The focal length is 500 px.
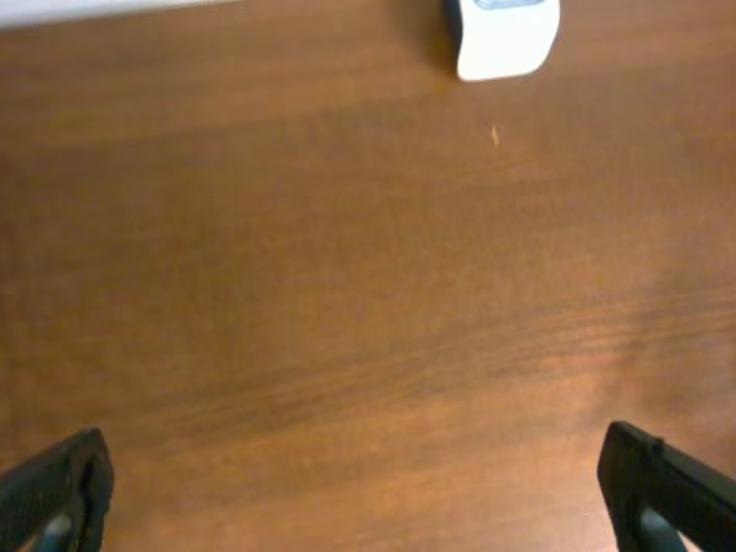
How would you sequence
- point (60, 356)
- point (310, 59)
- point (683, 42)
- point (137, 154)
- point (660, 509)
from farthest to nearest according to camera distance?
point (683, 42)
point (310, 59)
point (137, 154)
point (60, 356)
point (660, 509)

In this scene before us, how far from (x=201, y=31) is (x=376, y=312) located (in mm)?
329

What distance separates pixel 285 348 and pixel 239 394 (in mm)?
50

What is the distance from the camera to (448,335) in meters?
0.412

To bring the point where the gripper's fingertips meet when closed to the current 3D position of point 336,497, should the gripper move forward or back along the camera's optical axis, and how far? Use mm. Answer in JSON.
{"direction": "forward", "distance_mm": 273}

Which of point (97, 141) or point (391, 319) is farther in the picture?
point (97, 141)

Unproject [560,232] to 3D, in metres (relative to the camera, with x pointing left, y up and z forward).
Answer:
(-0.171, 0.039, 0.446)

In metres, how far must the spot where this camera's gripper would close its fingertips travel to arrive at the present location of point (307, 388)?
0.304

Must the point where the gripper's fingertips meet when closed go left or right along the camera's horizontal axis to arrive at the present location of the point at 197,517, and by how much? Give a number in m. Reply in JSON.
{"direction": "left", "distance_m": 0.122}

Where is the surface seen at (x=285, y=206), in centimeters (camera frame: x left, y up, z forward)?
(7.2, 6.1, 43.6)

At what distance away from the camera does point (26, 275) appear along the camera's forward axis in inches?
15.86

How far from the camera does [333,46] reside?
1.612ft

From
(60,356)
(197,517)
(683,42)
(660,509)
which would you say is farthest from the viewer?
(683,42)

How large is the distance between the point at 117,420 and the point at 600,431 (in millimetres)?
376

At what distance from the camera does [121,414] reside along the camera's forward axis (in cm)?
37.5

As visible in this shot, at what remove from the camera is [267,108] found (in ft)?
1.527

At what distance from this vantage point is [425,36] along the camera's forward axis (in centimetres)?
50.2

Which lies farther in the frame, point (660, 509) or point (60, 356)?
point (60, 356)

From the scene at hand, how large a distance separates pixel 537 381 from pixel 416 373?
99 millimetres

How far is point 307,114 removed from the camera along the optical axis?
466 mm

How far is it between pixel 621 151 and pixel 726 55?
0.177 m

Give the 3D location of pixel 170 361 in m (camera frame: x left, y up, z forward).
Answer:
(0.156, -0.067, 0.390)

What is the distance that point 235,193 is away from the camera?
0.437 m

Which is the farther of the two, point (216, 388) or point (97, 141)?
point (97, 141)

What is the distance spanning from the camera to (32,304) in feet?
1.298

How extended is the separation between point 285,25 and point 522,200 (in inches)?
11.41

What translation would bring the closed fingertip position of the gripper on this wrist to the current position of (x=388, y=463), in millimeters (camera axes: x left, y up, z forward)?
(-18, -109, 283)
